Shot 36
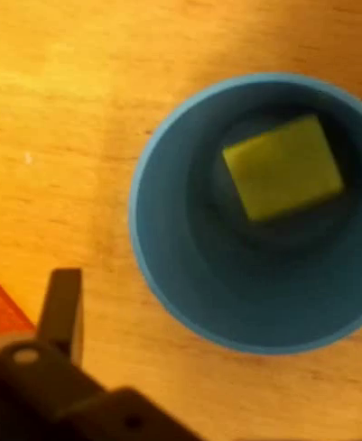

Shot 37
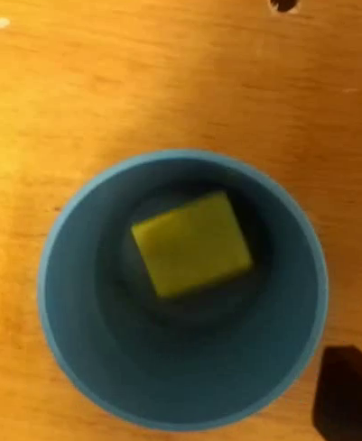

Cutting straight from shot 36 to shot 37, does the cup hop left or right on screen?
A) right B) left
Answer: B) left
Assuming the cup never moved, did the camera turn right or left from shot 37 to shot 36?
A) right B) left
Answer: B) left
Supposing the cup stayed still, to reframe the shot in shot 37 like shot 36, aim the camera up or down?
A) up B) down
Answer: B) down
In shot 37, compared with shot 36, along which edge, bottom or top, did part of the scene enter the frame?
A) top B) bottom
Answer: A) top
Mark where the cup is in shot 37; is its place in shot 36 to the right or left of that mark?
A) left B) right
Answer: B) right
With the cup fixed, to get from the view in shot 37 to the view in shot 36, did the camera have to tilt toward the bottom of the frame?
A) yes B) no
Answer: A) yes
